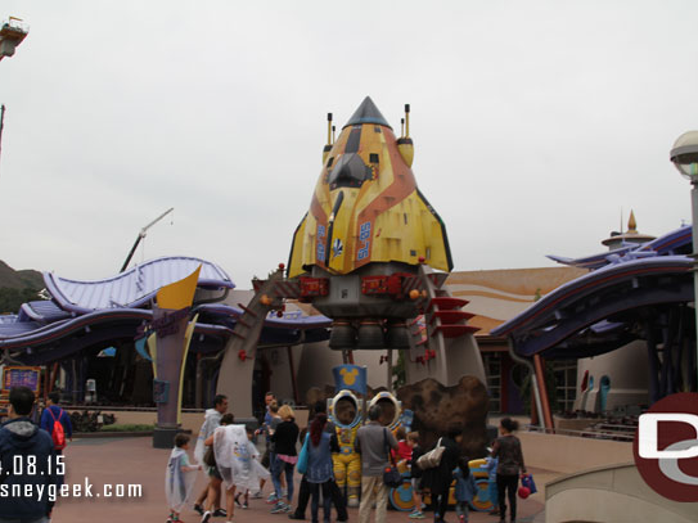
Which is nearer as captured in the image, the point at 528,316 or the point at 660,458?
the point at 660,458

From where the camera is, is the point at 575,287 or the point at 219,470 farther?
the point at 575,287

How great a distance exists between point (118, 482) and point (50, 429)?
8.68ft

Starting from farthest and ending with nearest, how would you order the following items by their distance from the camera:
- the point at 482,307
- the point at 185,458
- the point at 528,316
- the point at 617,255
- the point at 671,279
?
the point at 482,307
the point at 617,255
the point at 528,316
the point at 671,279
the point at 185,458

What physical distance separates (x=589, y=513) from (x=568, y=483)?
0.60 metres

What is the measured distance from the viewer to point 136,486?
14.1 meters

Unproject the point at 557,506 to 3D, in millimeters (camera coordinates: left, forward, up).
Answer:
(-2391, 9426, -2818)

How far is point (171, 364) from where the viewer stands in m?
21.3

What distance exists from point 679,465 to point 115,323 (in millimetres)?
26110

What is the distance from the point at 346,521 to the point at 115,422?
17.8m

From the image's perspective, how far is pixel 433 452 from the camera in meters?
10.3

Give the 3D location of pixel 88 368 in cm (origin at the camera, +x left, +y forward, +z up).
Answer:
(1114, 3536, -456)

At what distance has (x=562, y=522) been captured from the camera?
923 centimetres

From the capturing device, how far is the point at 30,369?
2519 centimetres

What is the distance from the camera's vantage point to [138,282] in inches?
1391

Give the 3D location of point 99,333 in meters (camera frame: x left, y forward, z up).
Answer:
(9.43, 31.32, -2.72)

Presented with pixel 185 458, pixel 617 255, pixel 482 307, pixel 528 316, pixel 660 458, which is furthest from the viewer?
pixel 482 307

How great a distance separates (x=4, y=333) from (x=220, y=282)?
30.7 ft

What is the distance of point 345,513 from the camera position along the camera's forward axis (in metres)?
11.2

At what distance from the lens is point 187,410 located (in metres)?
27.9

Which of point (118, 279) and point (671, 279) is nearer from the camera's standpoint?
point (671, 279)

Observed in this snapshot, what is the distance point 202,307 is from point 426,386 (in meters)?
18.6

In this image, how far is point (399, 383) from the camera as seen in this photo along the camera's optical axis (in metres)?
34.1
